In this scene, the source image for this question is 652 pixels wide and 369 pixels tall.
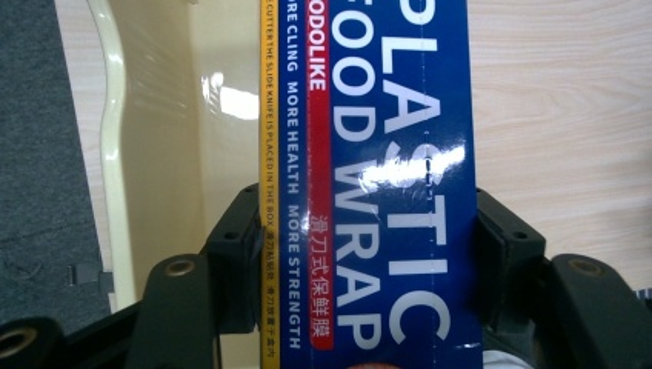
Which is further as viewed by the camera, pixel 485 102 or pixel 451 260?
pixel 485 102

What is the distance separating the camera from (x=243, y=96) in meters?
0.32

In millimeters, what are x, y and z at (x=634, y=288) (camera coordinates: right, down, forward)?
(393, 132, 423)

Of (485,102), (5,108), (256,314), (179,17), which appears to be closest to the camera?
(256,314)

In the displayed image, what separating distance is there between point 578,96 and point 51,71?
1182mm

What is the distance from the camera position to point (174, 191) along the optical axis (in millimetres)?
239

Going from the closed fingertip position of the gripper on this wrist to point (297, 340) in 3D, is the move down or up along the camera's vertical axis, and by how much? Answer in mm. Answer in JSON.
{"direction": "down", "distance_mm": 30}

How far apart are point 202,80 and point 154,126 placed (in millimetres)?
116

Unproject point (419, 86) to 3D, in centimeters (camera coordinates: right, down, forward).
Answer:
(2.4, -2.6, 8.7)

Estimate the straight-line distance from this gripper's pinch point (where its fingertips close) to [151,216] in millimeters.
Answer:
141

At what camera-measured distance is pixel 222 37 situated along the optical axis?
1.023ft

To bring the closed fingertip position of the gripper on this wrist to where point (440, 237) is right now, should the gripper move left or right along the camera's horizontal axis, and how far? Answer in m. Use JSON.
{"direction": "right", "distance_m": 0.019}

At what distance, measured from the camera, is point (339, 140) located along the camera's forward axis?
8.4cm

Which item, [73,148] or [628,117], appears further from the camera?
[73,148]

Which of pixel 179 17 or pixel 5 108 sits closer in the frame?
pixel 179 17

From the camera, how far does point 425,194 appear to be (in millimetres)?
85

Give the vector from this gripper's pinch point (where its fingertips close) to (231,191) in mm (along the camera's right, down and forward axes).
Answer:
(-102, -1, 211)

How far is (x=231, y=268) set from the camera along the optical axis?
0.236 ft

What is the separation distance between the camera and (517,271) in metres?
0.07

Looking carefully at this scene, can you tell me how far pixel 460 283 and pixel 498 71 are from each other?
0.35m

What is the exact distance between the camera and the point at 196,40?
1.006 feet

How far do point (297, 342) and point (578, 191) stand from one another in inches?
17.48

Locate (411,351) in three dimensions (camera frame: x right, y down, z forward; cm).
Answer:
(2.1, 4.1, 8.1)

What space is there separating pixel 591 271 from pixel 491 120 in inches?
13.34

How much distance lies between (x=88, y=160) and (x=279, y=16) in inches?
11.98

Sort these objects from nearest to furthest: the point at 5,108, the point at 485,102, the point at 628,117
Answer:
1. the point at 485,102
2. the point at 628,117
3. the point at 5,108

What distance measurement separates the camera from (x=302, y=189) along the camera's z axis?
0.08 metres
